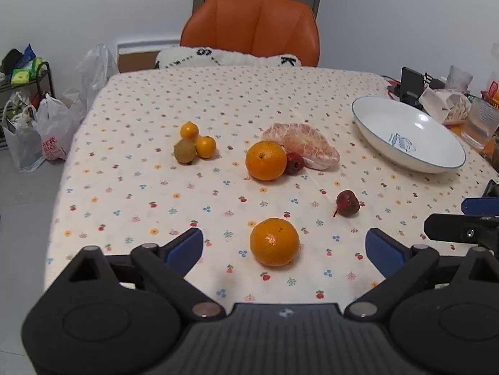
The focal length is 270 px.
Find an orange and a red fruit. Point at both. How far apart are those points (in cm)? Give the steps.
Orange: pixel (274, 241), depth ≈ 19.8 cm
Red fruit: pixel (294, 164), depth ≈ 30.6 cm
Gap across the image ≈ 6.2 cm
Depth gap = 30.6 - 19.8 = 10.8 cm
Distance = √(gap across the image² + depth gap²) = √(6.2² + 10.8²) = 12.5 cm
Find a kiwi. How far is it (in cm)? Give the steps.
Location: (184, 150)
Opposite edges: (173, 151), (196, 151)
Span in the image = 196 - 173 = 23 px
True span ≈ 2.6 cm
Depth = focal length × true span / span in the image = 270 × 2.6 / 23 = 30.5 cm
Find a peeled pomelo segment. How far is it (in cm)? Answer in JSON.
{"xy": [300, 139], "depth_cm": 33.3}
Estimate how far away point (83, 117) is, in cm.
124.4
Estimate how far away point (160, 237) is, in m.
0.210
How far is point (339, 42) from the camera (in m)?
1.598
